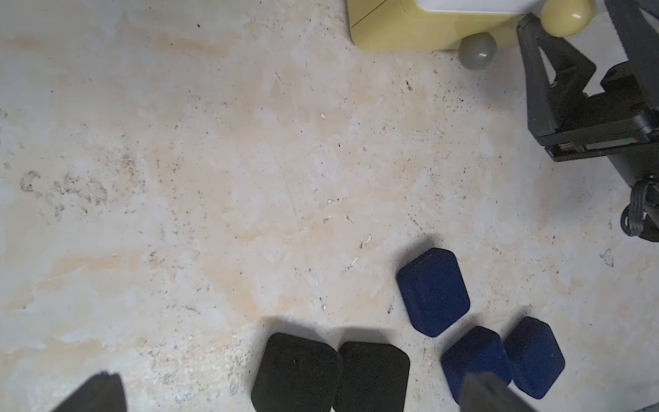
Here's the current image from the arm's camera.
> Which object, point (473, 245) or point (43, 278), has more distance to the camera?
Point (473, 245).
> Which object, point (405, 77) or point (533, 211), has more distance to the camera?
Point (533, 211).
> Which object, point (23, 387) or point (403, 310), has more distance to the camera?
Point (403, 310).
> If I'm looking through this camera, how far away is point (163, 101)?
23.0 cm.
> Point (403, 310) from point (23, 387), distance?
28.3 cm.
